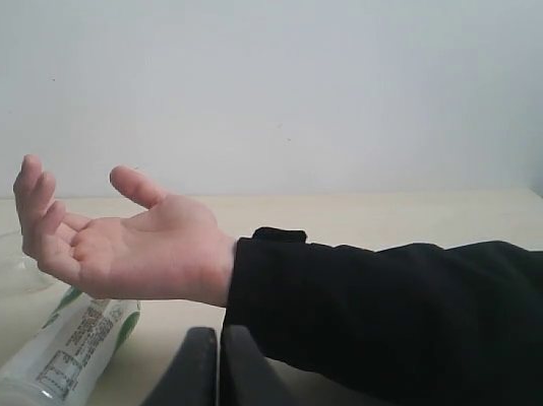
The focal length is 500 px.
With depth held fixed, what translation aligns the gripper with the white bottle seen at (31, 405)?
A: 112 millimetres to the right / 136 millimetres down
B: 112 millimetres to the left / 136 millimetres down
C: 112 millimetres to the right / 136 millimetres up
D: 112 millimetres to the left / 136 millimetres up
B
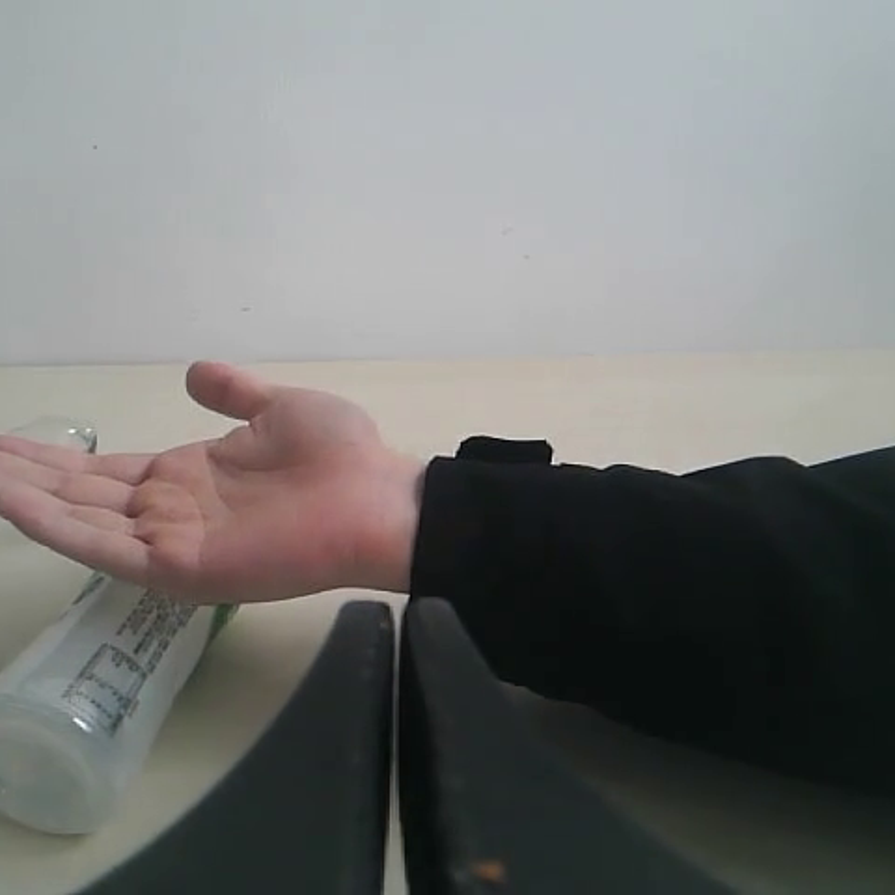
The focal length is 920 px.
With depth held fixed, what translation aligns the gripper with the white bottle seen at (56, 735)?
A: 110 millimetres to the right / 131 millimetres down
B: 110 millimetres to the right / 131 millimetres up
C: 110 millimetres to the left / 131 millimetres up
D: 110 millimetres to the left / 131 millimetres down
D
